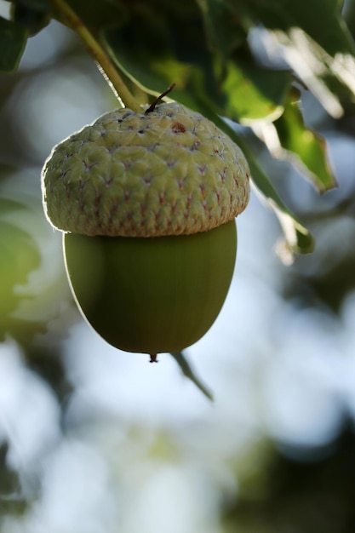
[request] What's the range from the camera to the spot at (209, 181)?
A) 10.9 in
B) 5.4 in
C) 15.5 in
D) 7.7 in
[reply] B) 5.4 in
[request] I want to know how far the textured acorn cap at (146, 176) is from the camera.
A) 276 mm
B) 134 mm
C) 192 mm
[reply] B) 134 mm
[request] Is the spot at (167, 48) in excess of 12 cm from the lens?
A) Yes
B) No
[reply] A) Yes
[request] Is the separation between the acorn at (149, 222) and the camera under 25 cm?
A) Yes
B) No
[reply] A) Yes
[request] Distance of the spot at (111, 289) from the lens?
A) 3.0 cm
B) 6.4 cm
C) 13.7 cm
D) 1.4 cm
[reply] C) 13.7 cm
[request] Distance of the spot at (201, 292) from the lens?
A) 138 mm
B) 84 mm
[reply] A) 138 mm
